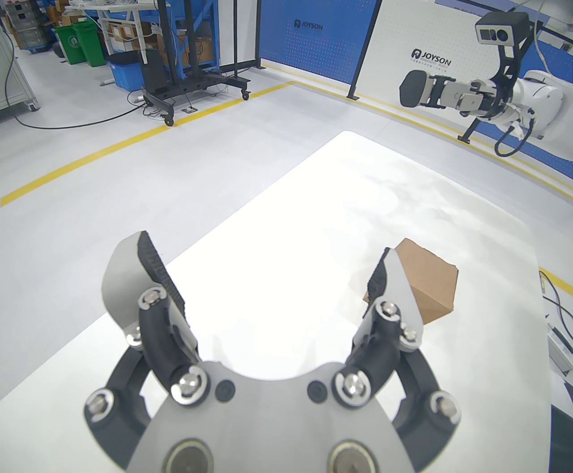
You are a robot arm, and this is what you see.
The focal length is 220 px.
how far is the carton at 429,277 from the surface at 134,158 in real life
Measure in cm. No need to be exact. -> 178
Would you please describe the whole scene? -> A two-fingered gripper reaches over a large white table with a brown box on its right side. Another robot arm is visible at the upper right, near blue and white panels. Behind the table is a pale floor with yellow lines, along with a wheeled stand and some green bins at the upper left.
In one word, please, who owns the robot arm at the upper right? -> Unknown
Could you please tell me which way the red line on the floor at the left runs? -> The floor line is yellow, not red.
